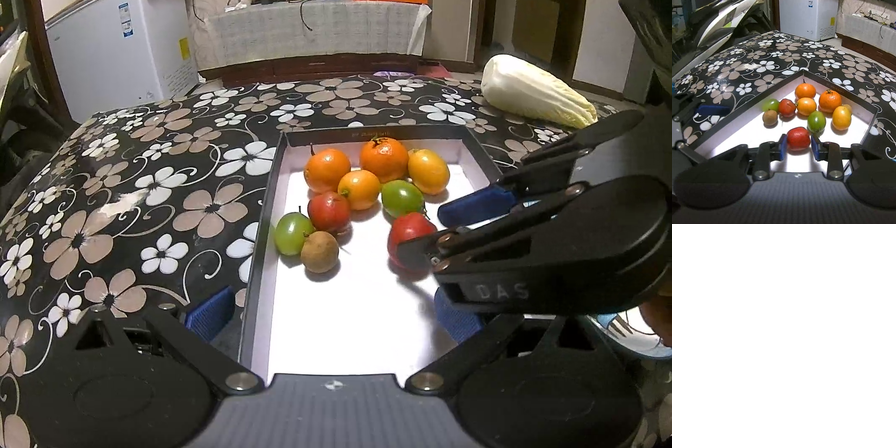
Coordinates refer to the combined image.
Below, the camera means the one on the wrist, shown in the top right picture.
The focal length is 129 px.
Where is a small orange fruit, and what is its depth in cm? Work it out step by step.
Pixel: (806, 106)
Edges: (796, 106), (816, 106)
Span in pixels = 816 - 796 = 20 px
Physical span ≈ 3.4 cm
Depth = focal length · physical span / span in pixels = 129 · 3.4 / 20 = 21.9 cm
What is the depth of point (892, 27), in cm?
110.7
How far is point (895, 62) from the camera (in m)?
1.179
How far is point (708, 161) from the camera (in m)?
0.056
